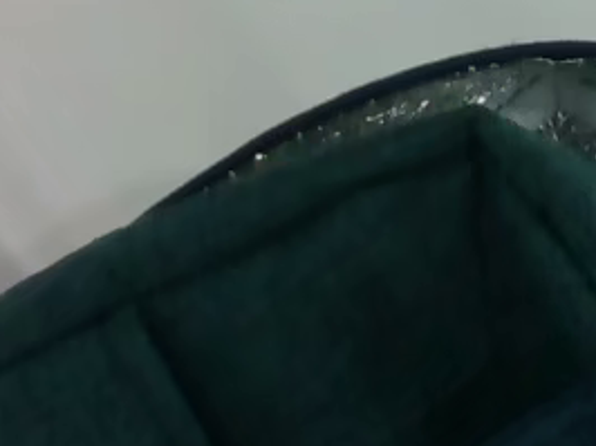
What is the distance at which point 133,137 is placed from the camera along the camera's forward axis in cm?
44.2

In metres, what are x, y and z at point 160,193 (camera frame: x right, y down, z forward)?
(-0.044, -0.009, 0.438)

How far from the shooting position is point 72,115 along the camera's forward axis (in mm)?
431

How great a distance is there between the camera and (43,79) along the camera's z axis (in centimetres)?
43.1

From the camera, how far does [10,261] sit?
39.2cm

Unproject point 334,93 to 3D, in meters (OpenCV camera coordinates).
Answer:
(0.014, -0.049, 0.517)

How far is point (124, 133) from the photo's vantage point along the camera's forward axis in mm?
441

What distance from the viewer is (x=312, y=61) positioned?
51.8 centimetres

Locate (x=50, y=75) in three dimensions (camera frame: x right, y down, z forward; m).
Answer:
(-0.077, -0.047, 0.434)

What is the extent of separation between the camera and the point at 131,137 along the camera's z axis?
1.449ft

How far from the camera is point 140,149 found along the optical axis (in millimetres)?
442

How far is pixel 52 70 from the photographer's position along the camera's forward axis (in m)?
0.435
